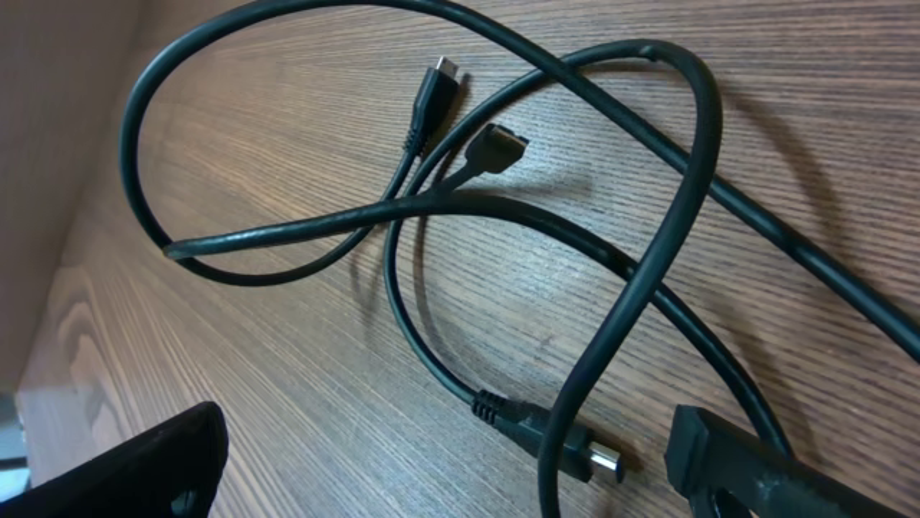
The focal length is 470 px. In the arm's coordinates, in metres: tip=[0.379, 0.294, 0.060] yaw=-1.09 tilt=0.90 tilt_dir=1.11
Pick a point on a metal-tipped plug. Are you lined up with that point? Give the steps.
Metal-tipped plug: pixel (597, 461)
Going straight down, the gripper lands at: (587, 412)
Error right in the image ≈ 0.004 m
Error up in the image ≈ -0.013 m
Image right, in the arm's axes = (cos(yaw), sin(yaw)) = (cos(-1.09), sin(-1.09)) = (0.462, -0.887)
Image up, in the arm's axes = (-sin(yaw), cos(yaw)) = (0.887, 0.462)
Move = error right × image right + error up × image up = 0.004 × (0.462, -0.887) + (-0.013) × (0.887, 0.462) = (-0.010, -0.010) m
New position = tip + move = (0.379, 0.294) + (-0.010, -0.010) = (0.369, 0.284) m
Distance to move = √((-0.010)² + (-0.010)²) = 0.014 m
Lined up (within 0.02 m)? 0.014 < 0.02, so yes
